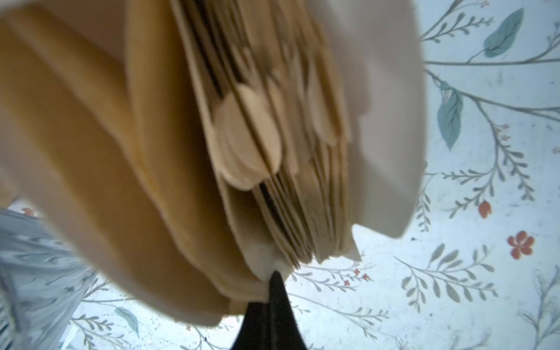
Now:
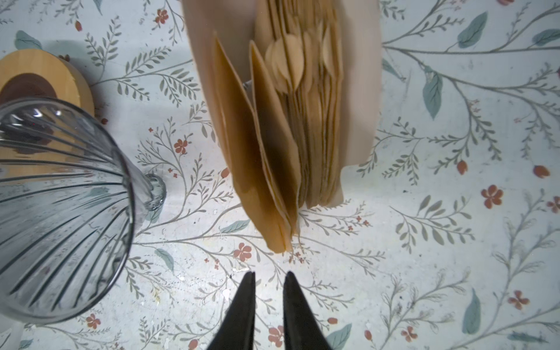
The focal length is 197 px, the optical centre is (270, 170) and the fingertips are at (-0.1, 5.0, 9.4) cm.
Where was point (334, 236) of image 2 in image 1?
[327, 293]
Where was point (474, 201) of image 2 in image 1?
[498, 250]
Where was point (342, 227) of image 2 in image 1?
[337, 282]
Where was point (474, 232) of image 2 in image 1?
[498, 287]
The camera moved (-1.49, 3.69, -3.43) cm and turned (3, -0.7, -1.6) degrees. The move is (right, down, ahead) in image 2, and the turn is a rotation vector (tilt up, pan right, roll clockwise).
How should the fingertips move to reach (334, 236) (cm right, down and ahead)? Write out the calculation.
In image 1: (327, 293)
Lens distortion: small
Corrected for the turn = (327, 293) rotated by (-3, 0.7, 1.6) degrees = (328, 310)
Shift in y = 310 - 236 = 74 px
Pixels from centre = 310 - 170 = 140 px
Depth = (focal length · move down - pixels from centre · move ahead) / shift = (197 · 3.69 - 140 · (-3.43)) / 74 = (726.93 - (-480.2)) / 74 = 1207.13 / 74 = 16.3 cm
Right of the camera ≈ 5.3 cm
Down from the camera ≈ 5.2 cm
From the fingertips = (right, down, depth) - fingertips = (5.3, 5.2, 16.3) - (-0.1, 5.0, 9.4) = (5.4, 0.2, 6.9) cm
Between the fingers? no
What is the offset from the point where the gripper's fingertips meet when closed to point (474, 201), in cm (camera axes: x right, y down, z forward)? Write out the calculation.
In image 1: (498, 250)
Lens distortion: small
Corrected for the turn = (498, 250) rotated by (-3, 0.7, 1.6) degrees = (507, 270)
Shift in y = 270 - 201 = 69 px
Pixels from centre = 270 - 170 = 100 px
Depth = (focal length · move down - pixels from centre · move ahead) / shift = (197 · 3.69 - 100 · (-3.43)) / 69 = (726.93 - (-343)) / 69 = 1069.93 / 69 = 15.5 cm
Right of the camera = (x - centre x) · depth / focal length = (474 - 270) · 15.5 / 197 = 16.1 cm
Down from the camera = (y - centre y) · depth / focal length = (201 - 170) · 15.5 / 197 = 2.4 cm
From the fingertips = (right, down, depth) - fingertips = (16.1, 2.4, 15.5) - (-0.1, 5.0, 9.4) = (16.2, -2.6, 6.1) cm
Between the fingers? no
